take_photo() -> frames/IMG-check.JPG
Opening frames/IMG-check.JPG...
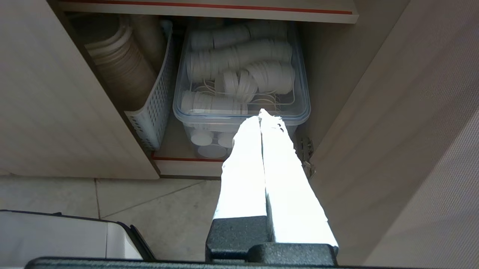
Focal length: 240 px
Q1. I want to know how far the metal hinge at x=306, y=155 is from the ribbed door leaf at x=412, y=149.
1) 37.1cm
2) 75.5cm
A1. 1)

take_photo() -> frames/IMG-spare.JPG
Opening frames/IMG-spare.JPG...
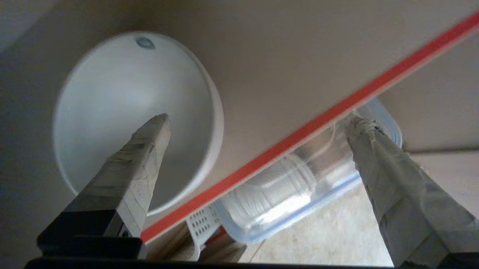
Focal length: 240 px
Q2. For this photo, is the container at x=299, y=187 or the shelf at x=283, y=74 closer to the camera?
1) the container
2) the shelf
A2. 2)

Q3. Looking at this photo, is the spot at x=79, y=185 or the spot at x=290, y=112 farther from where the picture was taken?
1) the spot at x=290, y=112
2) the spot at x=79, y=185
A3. 1)

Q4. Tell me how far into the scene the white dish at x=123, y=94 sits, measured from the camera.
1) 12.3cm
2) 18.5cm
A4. 2)

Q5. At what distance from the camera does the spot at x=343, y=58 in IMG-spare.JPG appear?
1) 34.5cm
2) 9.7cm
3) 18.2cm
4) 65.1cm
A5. 3)

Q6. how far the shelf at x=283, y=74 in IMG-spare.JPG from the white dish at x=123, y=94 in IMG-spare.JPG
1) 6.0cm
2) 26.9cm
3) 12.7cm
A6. 3)

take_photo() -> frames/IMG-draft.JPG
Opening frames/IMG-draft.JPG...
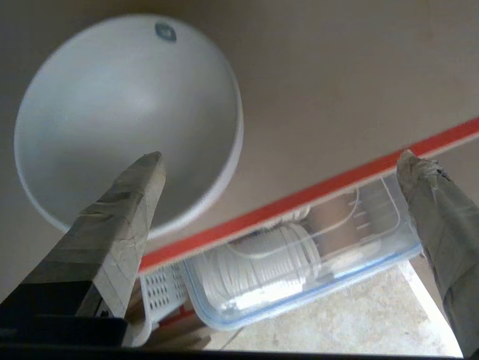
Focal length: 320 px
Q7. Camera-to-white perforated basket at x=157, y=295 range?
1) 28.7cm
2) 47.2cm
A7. 2)

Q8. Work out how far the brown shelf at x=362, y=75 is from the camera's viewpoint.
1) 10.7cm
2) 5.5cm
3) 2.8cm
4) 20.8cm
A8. 4)

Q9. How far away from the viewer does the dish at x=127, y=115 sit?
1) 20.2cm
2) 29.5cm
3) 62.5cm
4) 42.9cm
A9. 1)

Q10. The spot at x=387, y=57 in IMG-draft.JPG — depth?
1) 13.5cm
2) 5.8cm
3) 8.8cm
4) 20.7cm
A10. 4)

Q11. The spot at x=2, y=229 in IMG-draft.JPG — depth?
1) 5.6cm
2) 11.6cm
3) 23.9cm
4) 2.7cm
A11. 3)

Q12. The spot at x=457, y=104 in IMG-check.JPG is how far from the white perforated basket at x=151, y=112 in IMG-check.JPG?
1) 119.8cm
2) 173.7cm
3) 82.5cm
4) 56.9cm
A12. 4)

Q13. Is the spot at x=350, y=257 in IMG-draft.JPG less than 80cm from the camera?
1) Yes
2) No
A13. 1)

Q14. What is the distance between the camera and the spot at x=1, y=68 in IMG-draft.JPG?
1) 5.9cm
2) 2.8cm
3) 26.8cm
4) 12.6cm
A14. 3)

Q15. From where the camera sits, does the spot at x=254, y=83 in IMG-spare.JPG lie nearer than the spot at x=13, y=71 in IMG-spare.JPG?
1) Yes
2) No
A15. 1)

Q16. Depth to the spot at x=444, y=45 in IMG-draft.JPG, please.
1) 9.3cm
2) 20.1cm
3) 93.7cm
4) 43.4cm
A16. 2)

